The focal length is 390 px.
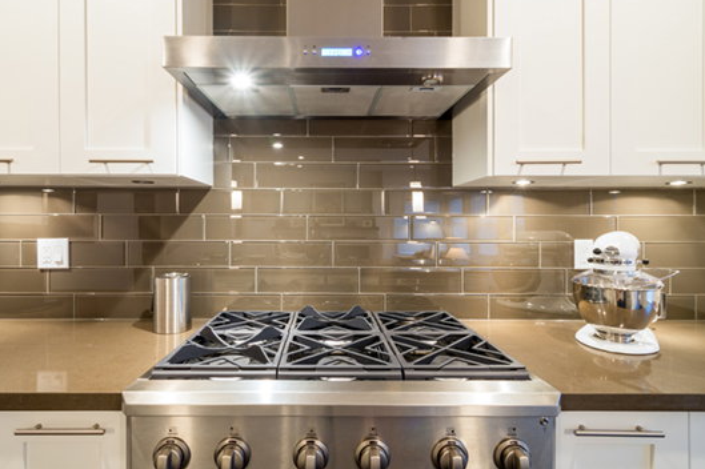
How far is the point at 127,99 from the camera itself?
1.19 metres

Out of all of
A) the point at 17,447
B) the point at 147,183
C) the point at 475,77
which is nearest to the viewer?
the point at 17,447

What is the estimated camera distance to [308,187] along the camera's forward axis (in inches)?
61.7

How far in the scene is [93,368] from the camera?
1020 mm

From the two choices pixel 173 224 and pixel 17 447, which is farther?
pixel 173 224

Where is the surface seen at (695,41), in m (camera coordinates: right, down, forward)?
(1.07, -0.60, 1.28)

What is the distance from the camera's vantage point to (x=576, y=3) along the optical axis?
1261 millimetres

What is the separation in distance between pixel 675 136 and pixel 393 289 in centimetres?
105

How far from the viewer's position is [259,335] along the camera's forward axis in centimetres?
121

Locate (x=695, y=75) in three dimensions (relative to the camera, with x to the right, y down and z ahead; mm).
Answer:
(1073, -500, 1284)

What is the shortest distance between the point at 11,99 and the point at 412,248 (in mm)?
1458

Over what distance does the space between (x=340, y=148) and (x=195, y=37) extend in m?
0.67

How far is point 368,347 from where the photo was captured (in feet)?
3.79

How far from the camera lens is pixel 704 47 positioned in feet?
4.21

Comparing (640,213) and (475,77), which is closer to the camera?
(475,77)

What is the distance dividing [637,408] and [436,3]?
59.7 inches

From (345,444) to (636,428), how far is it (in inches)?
27.1

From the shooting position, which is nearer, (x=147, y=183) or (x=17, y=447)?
(x=17, y=447)

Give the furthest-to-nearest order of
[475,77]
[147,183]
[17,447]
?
[147,183] → [475,77] → [17,447]

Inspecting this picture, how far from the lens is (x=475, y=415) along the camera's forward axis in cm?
90

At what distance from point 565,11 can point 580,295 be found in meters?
0.90

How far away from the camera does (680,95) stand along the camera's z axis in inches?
50.5

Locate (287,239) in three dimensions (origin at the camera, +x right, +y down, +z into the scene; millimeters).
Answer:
(-267, 19, 1570)
